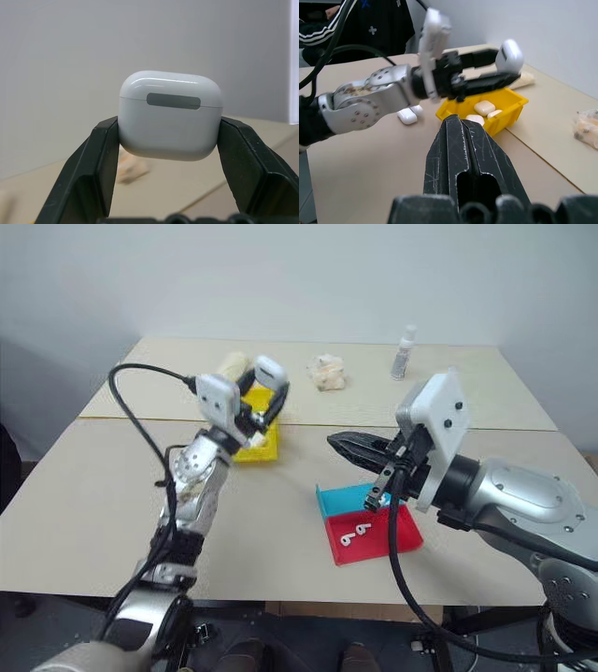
The distance from the camera to the spot at (262,208) comes out to 6.3 cm.
Relative to the camera, the case seen at (170,114) sits at a depth of 8.5 cm.
Measured in 3D, the distance from the case seen at (170,114) to the spot at (203,90) is 1.8 cm.
